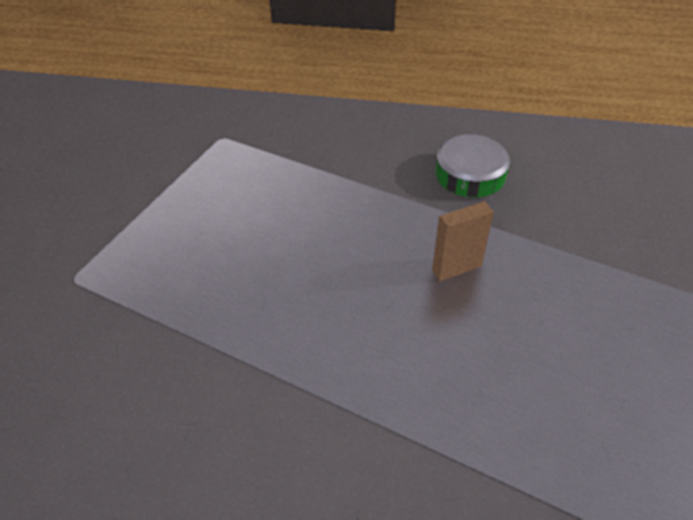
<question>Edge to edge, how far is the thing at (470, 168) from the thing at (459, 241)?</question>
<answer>around 9.0 cm</answer>
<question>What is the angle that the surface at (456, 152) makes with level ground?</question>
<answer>around 0°</answer>
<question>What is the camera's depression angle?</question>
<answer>around 48°</answer>
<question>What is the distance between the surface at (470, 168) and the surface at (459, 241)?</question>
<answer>around 14.0 cm</answer>
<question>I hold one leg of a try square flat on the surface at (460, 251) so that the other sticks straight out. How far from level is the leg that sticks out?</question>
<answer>around 0°</answer>
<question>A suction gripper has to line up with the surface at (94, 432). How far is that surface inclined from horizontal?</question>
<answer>around 0°</answer>
